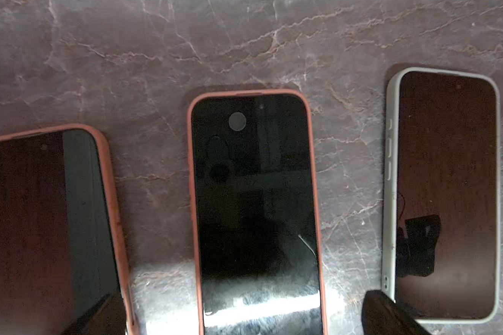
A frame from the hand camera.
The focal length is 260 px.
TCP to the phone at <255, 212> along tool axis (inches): 2.3
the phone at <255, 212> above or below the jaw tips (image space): above
